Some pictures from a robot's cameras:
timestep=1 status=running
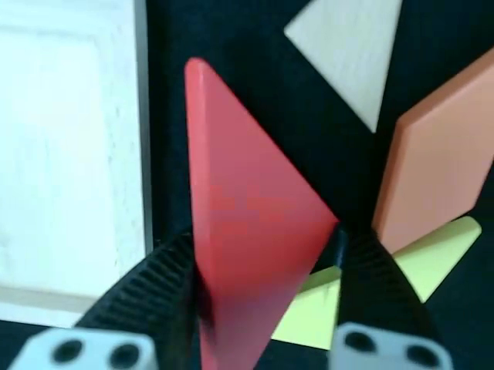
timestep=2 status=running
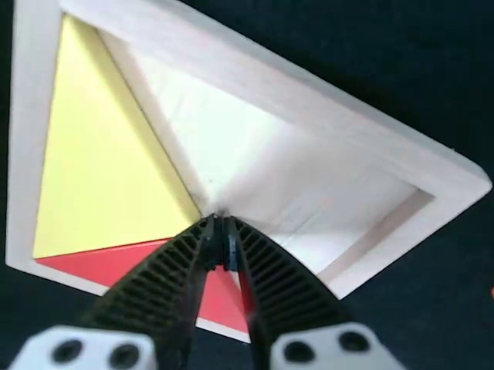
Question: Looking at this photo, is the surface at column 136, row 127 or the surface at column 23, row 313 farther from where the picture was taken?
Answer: the surface at column 23, row 313

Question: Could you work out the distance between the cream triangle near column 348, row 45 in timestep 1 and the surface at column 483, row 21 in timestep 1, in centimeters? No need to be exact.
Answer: 4 centimeters

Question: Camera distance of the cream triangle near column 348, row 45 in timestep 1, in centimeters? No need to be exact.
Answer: 8 centimeters

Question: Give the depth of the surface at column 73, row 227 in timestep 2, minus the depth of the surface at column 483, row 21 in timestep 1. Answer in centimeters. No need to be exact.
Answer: 4 centimeters

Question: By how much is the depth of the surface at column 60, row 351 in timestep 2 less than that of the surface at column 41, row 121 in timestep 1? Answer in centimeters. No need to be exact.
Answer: 3 centimeters

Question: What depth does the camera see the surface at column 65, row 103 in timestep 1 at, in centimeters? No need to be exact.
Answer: 10 centimeters

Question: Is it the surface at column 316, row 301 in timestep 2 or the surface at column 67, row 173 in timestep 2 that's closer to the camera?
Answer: the surface at column 316, row 301 in timestep 2

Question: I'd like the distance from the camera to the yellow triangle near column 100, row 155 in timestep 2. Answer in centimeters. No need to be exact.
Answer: 11 centimeters

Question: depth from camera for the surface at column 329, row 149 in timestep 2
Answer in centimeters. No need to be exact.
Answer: 10 centimeters

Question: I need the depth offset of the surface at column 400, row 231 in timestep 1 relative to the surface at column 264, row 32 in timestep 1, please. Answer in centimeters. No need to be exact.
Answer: 2 centimeters

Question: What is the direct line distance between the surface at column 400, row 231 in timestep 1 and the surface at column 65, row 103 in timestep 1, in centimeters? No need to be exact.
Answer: 11 centimeters

